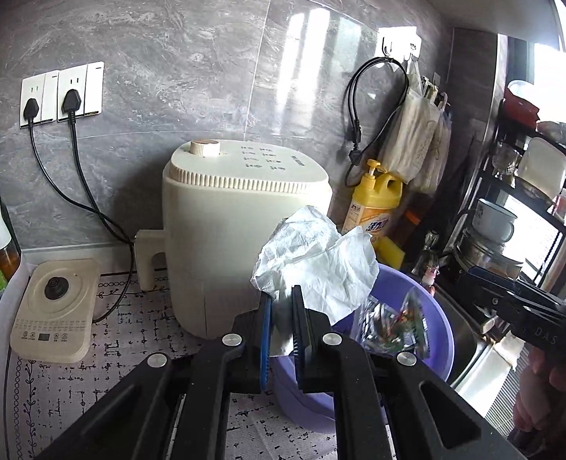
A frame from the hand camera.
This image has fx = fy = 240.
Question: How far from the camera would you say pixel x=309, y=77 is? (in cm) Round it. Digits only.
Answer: 40

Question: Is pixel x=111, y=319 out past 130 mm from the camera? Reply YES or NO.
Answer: YES

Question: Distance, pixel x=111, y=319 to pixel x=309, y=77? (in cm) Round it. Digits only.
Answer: 56

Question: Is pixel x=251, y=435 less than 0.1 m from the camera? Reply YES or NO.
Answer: NO

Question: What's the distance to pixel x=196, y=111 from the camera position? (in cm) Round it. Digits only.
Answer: 35

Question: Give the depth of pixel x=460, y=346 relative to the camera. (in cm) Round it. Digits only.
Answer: 41

